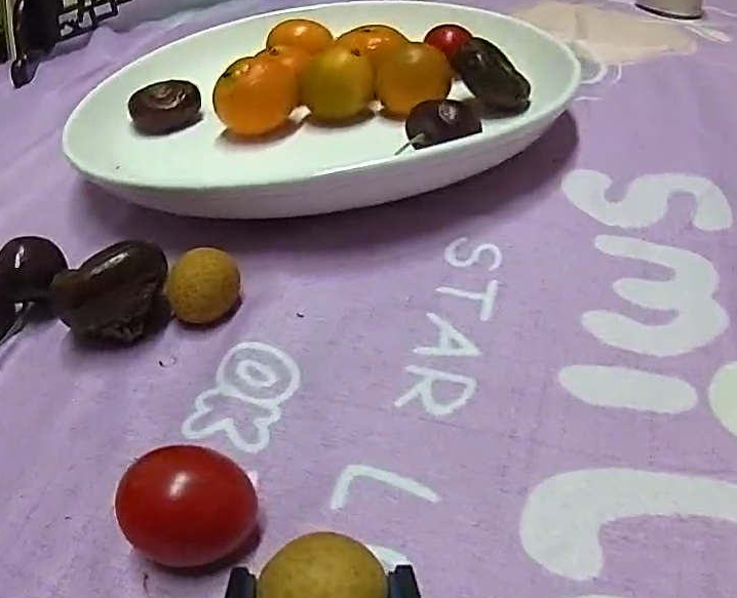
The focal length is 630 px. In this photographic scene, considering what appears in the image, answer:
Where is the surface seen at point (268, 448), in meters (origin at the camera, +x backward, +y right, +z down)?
(-0.165, -0.027, 0.040)

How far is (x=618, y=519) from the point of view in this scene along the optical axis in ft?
0.45

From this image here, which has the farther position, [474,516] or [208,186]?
[208,186]

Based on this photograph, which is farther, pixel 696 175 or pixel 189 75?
pixel 189 75

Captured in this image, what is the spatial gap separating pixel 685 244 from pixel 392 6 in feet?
0.86

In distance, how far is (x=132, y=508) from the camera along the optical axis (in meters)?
0.13

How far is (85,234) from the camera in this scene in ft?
0.89

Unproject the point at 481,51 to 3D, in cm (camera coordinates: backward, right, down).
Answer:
(-28.5, 5.5, -12.1)

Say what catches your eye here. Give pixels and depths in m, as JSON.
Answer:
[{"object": "white oval dish", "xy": [315, 184], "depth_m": 0.208}, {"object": "purple printed cloth", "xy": [695, 476], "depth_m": 0.142}, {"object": "small round tan longan-like fruit", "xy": [322, 597], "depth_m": 0.099}, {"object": "glossy red cherry tomato", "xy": [187, 505], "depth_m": 0.126}]

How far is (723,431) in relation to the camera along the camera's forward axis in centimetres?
15.1

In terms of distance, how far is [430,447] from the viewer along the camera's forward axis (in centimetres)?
16.0

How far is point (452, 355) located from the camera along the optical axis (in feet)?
0.61

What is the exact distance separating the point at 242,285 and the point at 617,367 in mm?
128

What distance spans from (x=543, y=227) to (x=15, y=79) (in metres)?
0.55

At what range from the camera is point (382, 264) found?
224mm

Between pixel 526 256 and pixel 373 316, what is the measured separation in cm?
6.1

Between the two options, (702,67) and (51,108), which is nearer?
(702,67)

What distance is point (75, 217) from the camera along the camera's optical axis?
283 mm
